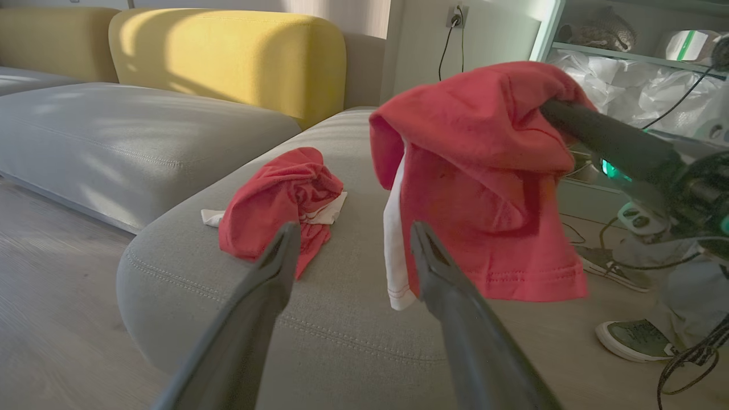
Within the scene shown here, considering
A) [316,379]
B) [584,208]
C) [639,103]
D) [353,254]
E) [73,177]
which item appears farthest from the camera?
[584,208]

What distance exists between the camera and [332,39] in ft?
3.42

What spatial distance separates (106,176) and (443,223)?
2.952ft

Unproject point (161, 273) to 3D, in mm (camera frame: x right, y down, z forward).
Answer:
(-272, 105, 376)

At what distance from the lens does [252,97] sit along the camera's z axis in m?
1.11

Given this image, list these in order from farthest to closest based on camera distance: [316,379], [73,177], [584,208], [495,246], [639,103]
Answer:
[584,208] > [639,103] > [73,177] > [316,379] > [495,246]

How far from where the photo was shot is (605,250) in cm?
95.6

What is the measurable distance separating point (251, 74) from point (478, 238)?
3.740 feet

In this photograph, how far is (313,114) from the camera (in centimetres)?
109.4

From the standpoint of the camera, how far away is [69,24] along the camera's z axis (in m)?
1.30

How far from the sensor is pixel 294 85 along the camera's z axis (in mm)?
1036

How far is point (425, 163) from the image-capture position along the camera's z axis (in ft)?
0.53

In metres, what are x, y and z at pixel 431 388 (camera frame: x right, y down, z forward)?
(0.075, 0.206, 0.298)

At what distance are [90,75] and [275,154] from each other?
1475mm

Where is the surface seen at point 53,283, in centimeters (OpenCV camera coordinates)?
(-82.4, 23.3, 70.8)

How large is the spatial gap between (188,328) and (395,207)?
0.35m

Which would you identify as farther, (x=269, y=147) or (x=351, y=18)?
(x=351, y=18)

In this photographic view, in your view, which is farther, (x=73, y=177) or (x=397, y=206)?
(x=73, y=177)

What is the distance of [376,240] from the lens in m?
0.41

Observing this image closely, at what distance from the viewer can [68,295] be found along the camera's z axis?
2.251ft

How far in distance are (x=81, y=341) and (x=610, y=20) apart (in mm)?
1860

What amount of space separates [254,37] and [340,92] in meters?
0.37

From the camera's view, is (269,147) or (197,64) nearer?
(269,147)
